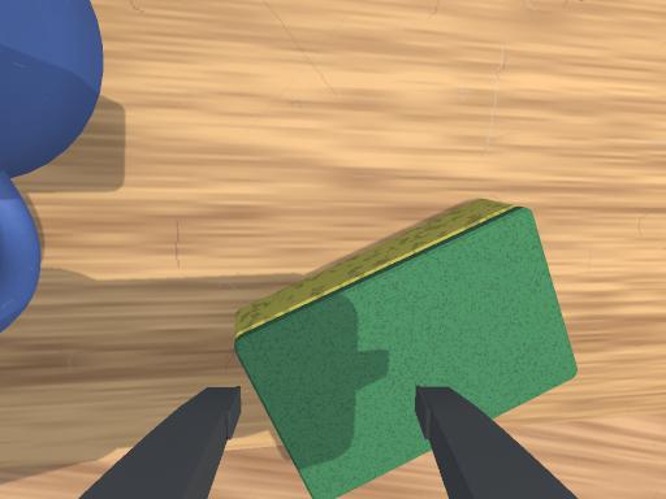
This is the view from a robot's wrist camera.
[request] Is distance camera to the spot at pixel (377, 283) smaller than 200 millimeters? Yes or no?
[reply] Yes.
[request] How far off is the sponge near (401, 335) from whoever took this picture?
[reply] About 161 millimeters.
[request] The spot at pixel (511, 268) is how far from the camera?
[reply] About 164 millimeters.
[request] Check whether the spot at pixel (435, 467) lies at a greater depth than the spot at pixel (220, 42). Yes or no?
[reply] Yes.
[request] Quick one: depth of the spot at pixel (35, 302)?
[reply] About 167 millimeters.
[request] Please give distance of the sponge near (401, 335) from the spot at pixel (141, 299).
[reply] About 97 millimeters.
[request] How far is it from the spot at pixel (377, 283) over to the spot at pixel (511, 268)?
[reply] About 49 millimeters.
